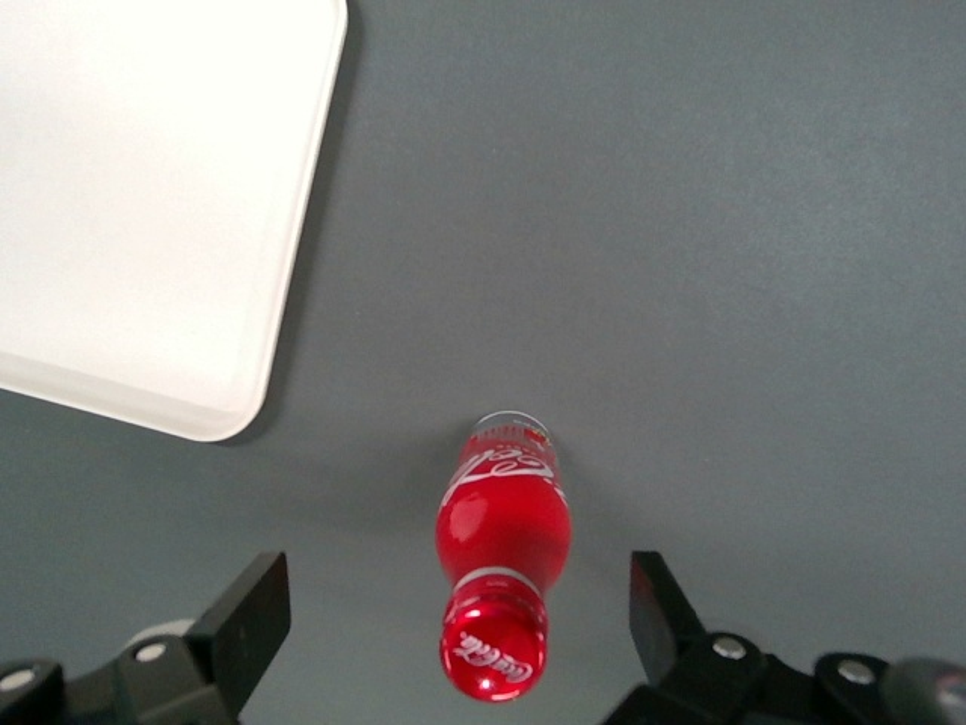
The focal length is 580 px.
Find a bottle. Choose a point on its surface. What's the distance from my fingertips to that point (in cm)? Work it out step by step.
Where the fingertips would meet: pixel (453, 563), depth ≈ 15.5 cm
Bottle: pixel (504, 517), depth ≈ 20.2 cm
Forward = object depth − fingertip depth = 20.2 − 15.5 = 4.7 cm
Right of the fingertips ≈ 1.5 cm
Down from the fingertips ≈ 0.0 cm
Straight-line distance = √(forward² + right² + down²) = √(4.7² + 1.5² + 0.0²) = 4.9 cm
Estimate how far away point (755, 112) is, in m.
0.31
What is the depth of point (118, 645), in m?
0.35
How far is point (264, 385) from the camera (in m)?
0.32
